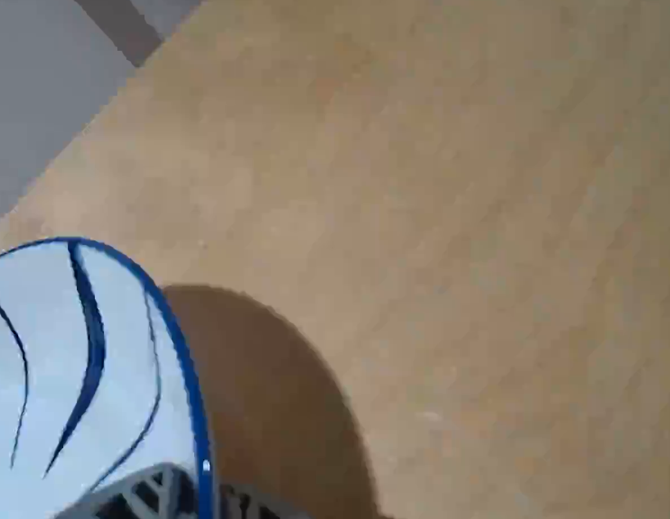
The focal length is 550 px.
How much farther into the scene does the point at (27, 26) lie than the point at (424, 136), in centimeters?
94.5 centimeters
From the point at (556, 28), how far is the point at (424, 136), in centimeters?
5.1 centimeters
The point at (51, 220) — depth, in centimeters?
28.5 centimeters
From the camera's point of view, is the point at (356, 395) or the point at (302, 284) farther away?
the point at (302, 284)
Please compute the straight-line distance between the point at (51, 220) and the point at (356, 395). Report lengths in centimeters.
23.2 centimeters
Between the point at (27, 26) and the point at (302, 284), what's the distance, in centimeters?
128.3 centimeters
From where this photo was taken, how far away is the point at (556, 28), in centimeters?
17.4 centimeters
